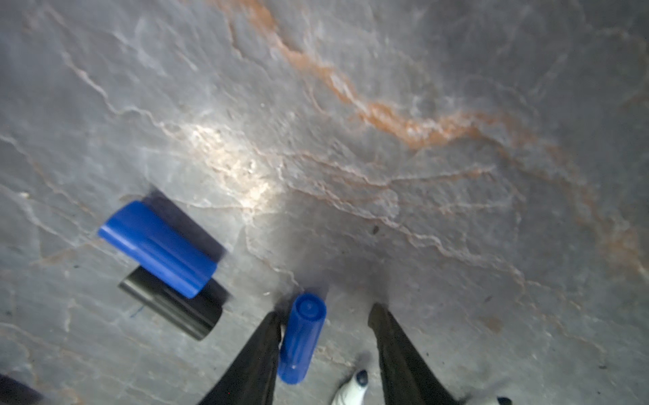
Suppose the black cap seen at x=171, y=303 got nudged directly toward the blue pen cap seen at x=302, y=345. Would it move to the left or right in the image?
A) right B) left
A)
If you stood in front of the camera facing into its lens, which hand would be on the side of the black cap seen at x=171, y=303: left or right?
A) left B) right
B)
